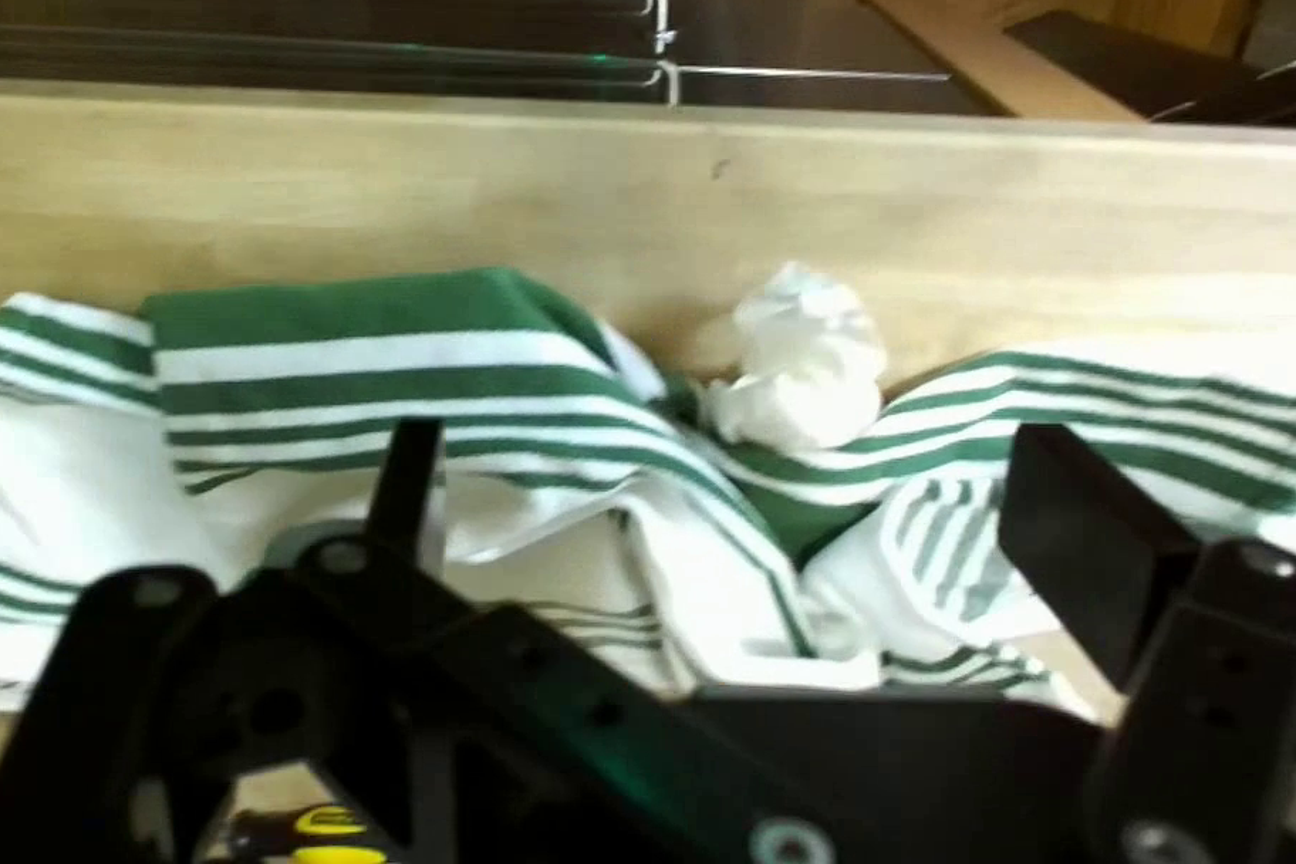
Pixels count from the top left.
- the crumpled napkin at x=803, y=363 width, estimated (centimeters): 5.7
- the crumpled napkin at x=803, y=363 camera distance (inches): 14.6
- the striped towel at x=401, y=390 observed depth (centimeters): 36.6
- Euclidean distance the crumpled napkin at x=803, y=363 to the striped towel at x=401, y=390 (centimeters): 14.3
